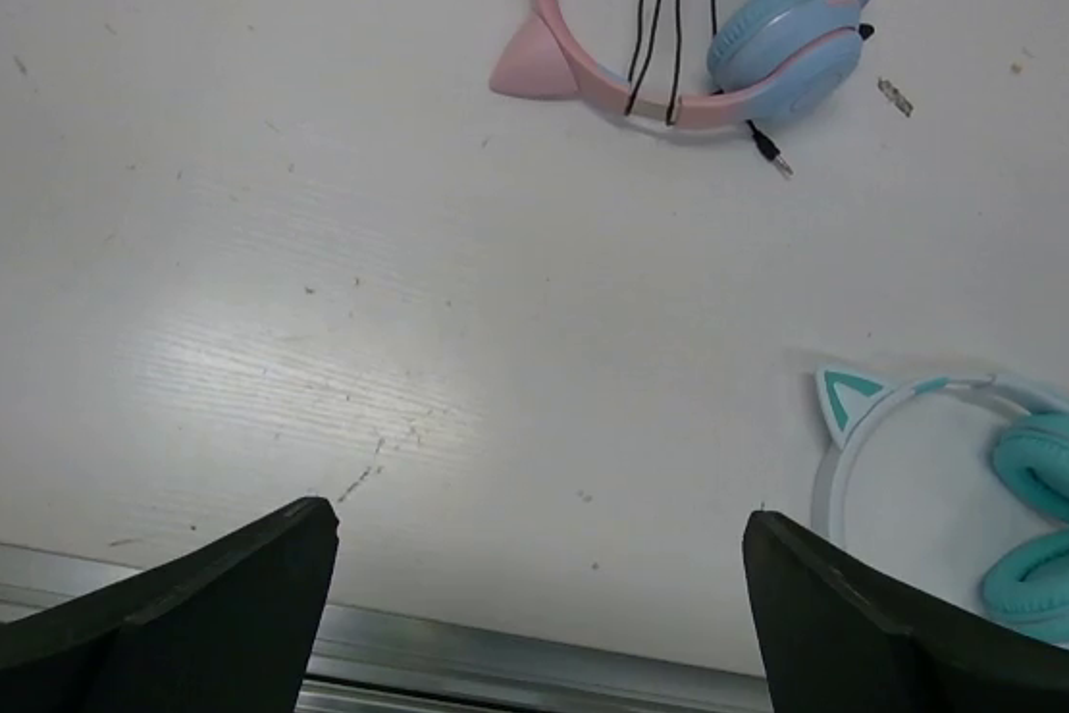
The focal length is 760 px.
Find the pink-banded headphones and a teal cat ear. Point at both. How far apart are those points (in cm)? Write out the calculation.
Pink-banded headphones: at (786, 51), depth ≈ 40.7 cm
Teal cat ear: at (850, 394), depth ≈ 45.3 cm
Difference across the image ≈ 19.0 cm
Depth difference = 45.3 - 40.7 = 4.6 cm
Distance = √(difference across the image² + depth difference²) = √(19.0² + 4.6²) = 19.5 cm
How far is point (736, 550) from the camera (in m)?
0.45
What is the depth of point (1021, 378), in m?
0.50
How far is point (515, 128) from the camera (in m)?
0.44
